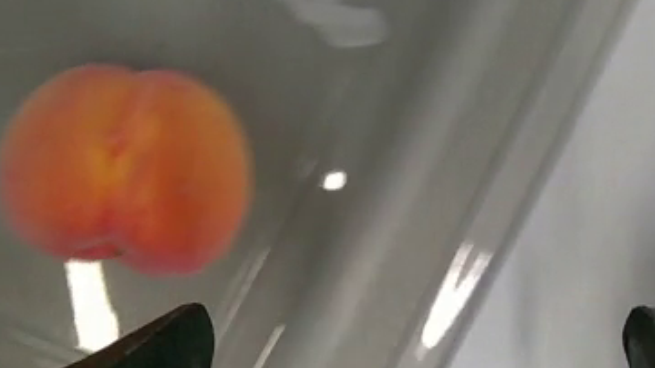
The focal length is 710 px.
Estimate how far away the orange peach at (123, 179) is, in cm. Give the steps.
Actual span ≈ 6.2 cm
Edges: (110, 257), (142, 73)
Span in pixels = √((142 - 110)² + (257 - 73)²) = 187 px
Depth = focal length × actual span / span in pixels = 710 × 6.2 / 187 = 23.5 cm
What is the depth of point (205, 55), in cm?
29.3
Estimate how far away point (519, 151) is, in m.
0.24
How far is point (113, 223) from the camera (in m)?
0.22
